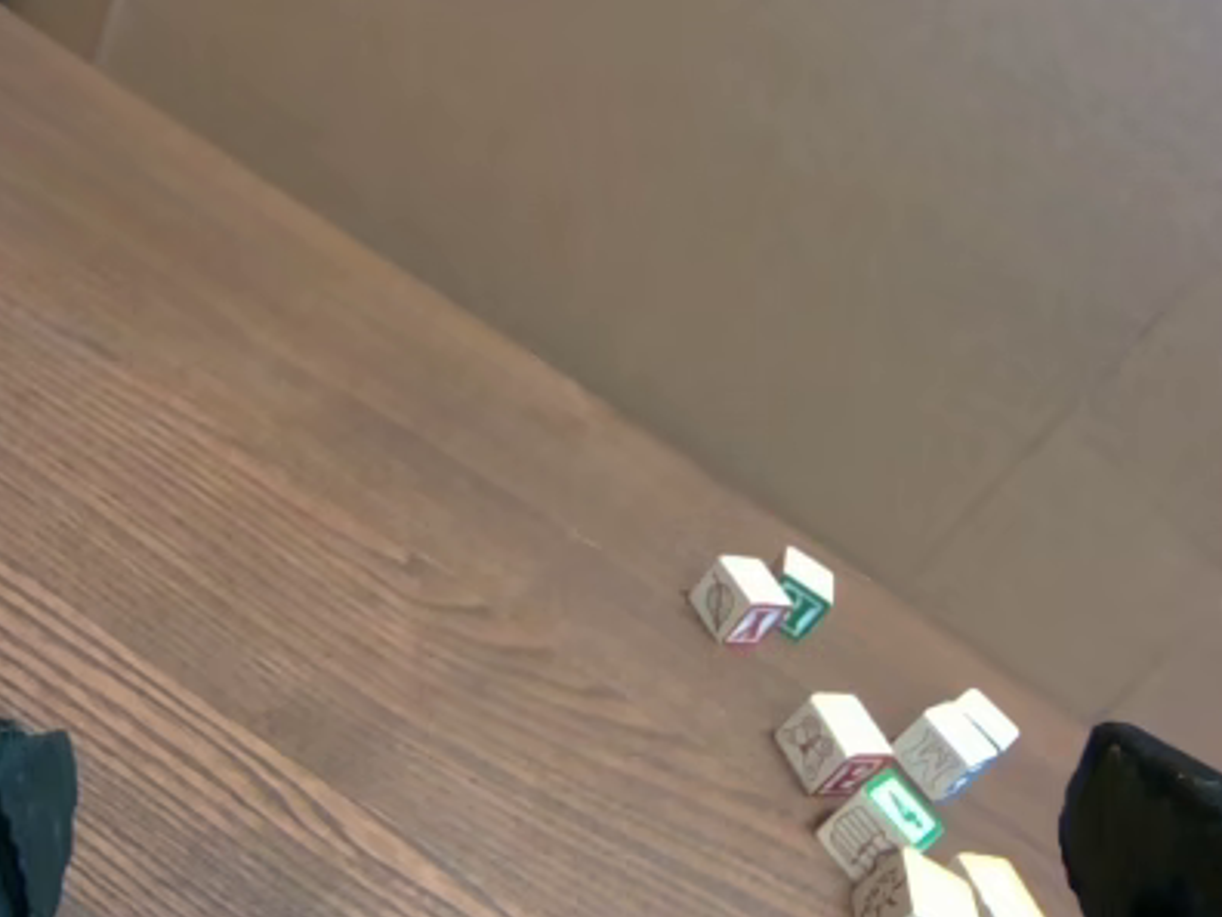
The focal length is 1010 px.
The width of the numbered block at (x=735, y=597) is 39 mm.
